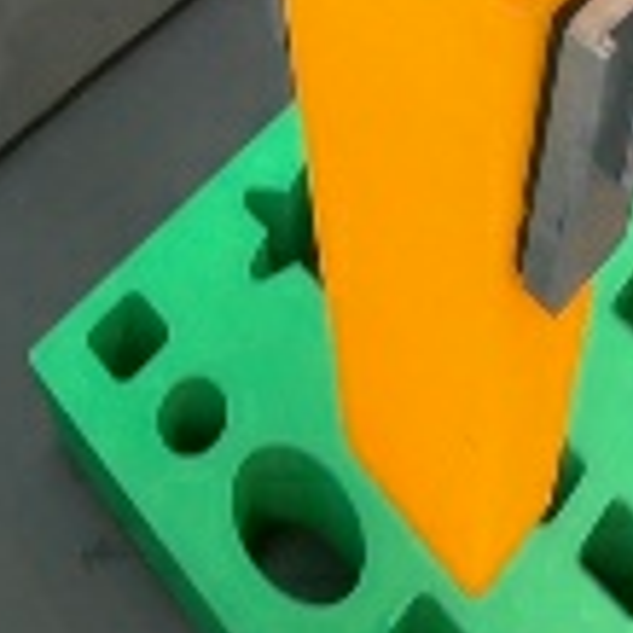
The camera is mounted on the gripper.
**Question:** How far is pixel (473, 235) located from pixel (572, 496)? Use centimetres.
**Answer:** 20.5 centimetres

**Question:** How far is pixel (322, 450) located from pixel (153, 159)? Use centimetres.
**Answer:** 18.6 centimetres

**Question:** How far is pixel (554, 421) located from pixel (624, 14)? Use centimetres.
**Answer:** 10.7 centimetres

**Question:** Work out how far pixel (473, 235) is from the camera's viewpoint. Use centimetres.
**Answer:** 14.2 centimetres

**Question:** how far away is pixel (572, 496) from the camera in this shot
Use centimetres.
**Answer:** 32.6 centimetres

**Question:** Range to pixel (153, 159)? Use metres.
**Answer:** 0.473 metres

